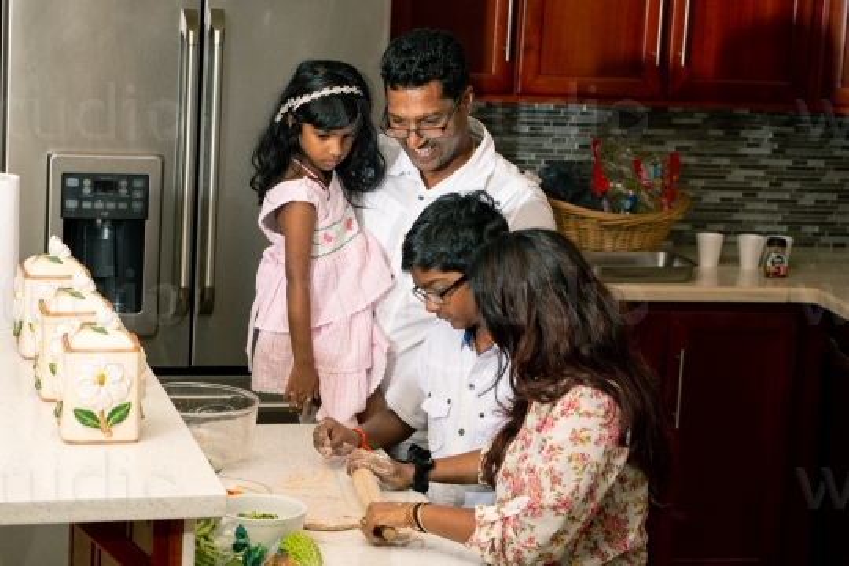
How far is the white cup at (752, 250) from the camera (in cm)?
389.1
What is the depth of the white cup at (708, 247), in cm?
391.0
